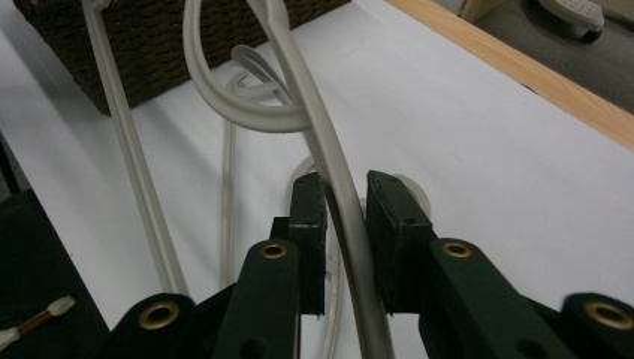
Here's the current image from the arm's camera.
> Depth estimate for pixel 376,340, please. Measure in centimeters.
From the lens, pixel 376,340 is about 8.9 cm away.
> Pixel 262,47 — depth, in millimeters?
From where the picture was taken, pixel 262,47 is about 410 mm away.
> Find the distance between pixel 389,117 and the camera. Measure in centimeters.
The depth of pixel 389,117 is 36.2 cm.
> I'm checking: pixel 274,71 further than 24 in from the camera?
no
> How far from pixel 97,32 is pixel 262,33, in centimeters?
The 3D distance between pixel 262,33 and pixel 97,32 comes to 19.8 cm.
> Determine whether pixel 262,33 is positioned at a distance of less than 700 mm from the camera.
yes
